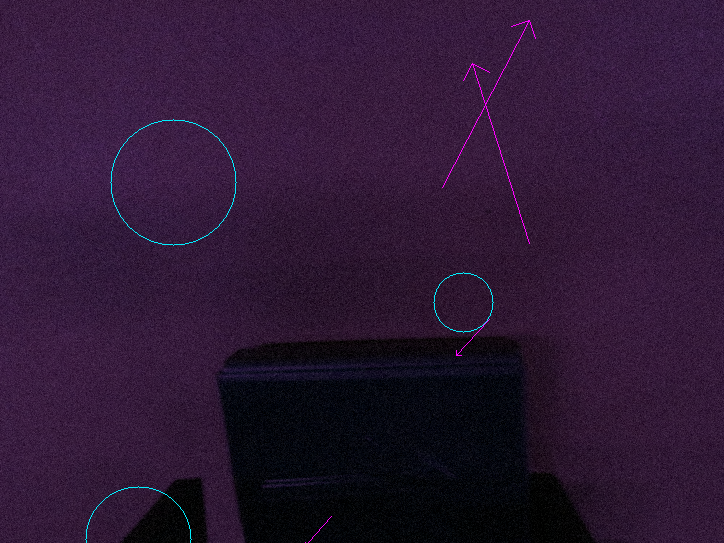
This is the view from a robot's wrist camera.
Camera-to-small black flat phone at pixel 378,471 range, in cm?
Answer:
12.6 centimetres
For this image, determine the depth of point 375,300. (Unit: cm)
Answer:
13.6 centimetres
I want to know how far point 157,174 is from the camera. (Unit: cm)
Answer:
14.2 centimetres
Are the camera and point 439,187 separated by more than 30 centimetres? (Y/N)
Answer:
N
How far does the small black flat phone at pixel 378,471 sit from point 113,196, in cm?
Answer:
9.4 centimetres
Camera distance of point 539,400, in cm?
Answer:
13.2 centimetres
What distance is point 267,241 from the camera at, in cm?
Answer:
13.9 centimetres
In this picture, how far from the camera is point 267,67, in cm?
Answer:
13.1 centimetres
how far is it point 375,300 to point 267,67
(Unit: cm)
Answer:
5.9 centimetres
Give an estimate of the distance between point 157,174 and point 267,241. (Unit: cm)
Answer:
3.2 centimetres
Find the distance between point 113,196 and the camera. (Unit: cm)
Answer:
14.6 centimetres
